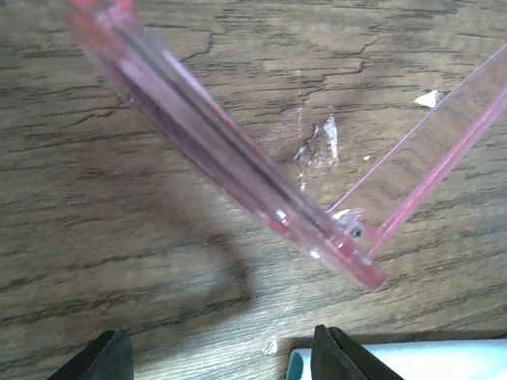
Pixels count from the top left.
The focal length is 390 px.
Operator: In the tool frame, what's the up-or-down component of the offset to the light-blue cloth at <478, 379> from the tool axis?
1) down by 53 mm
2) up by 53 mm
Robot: 1) down by 53 mm
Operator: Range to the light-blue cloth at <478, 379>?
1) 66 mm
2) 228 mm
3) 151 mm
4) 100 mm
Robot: 3) 151 mm
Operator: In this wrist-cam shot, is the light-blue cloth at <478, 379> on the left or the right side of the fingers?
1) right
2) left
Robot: 1) right
